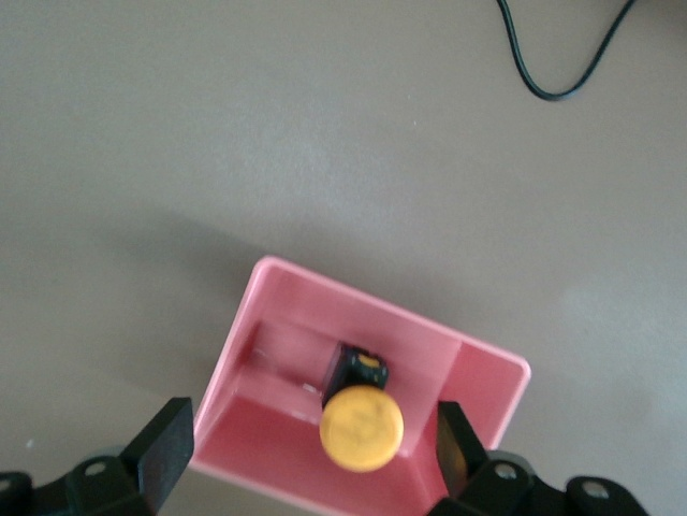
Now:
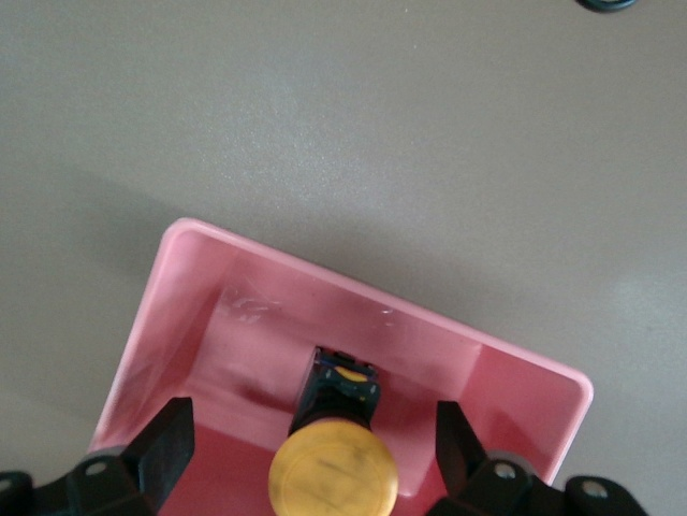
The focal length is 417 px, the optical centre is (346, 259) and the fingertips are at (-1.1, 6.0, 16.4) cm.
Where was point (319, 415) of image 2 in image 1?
[351, 385]
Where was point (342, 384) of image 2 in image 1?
[363, 368]
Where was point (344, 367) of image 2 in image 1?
[364, 356]
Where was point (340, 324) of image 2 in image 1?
[357, 325]
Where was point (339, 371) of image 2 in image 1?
[361, 359]
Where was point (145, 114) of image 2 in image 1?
[216, 169]
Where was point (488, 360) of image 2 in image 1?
[465, 353]
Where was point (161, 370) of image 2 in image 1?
[234, 361]
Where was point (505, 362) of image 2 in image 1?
[476, 354]
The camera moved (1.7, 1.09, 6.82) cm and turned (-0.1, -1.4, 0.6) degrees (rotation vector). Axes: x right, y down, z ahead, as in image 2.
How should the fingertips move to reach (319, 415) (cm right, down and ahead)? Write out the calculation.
Match in image 1: (351, 385)
Lens distortion: small
Corrected for the turn = (351, 385) rotated by (0.1, 1.4, -0.6) degrees = (363, 384)
Shift in x = 363 - 319 = 44 px
Pixels from centre = 363 - 346 = 17 px
Depth = (focal length · move right - pixels from centre · move ahead) / shift = (417 · 1.7 - 17 · 6.82) / 44 = (708.9 - 115.94) / 44 = 592.96 / 44 = 13.5 cm
Right of the camera = (x - centre x) · depth / focal length = (319 - 346) · 13.5 / 417 = -0.9 cm
Down from the camera = (y - centre y) · depth / focal length = (415 - 259) · 13.5 / 417 = 5.1 cm
From the fingertips = (right, down, depth) - fingertips = (-0.9, 5.1, 13.5) - (-1.1, 6.0, 16.4) = (0.2, -0.9, -2.9) cm
Would the fingertips close on that exact spot? maybe
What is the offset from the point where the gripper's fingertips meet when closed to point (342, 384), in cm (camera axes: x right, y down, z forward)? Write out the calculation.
Match in image 1: (363, 368)
Lens distortion: small
Corrected for the turn = (363, 368) rotated by (0.1, 1.4, -0.6) degrees = (374, 367)
Shift in x = 374 - 342 = 32 px
Pixels from centre = 374 - 346 = 28 px
Depth = (focal length · move right - pixels from centre · move ahead) / shift = (417 · 1.7 - 28 · 6.82) / 32 = (708.9 - 190.96) / 32 = 517.94 / 32 = 16.2 cm
Right of the camera = (x - centre x) · depth / focal length = (342 - 346) · 16.2 / 417 = -0.2 cm
Down from the camera = (y - centre y) · depth / focal length = (384 - 259) · 16.2 / 417 = 4.9 cm
From the fingertips = (right, down, depth) - fingertips = (-0.2, 4.9, 16.2) - (-1.1, 6.0, 16.4) = (0.9, -1.1, -0.2) cm
Would the fingertips close on that exact spot? maybe
